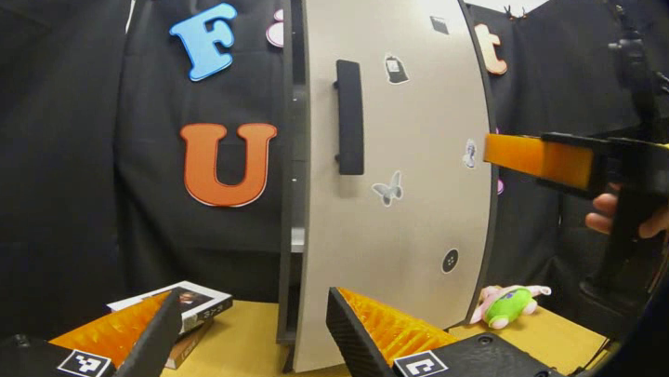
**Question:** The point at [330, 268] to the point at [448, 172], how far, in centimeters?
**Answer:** 22.3

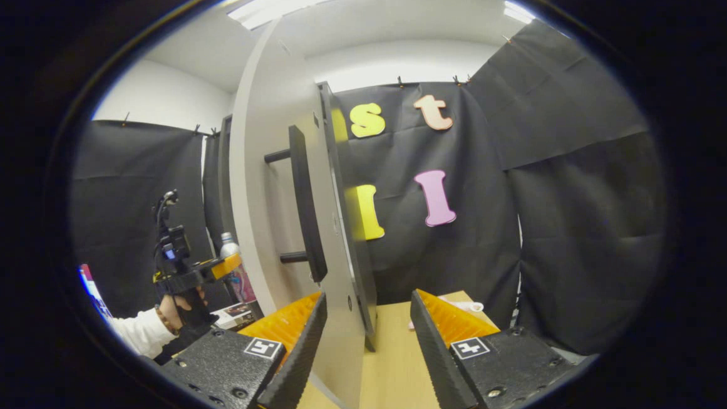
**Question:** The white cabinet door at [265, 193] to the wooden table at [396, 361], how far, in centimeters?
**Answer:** 65.1

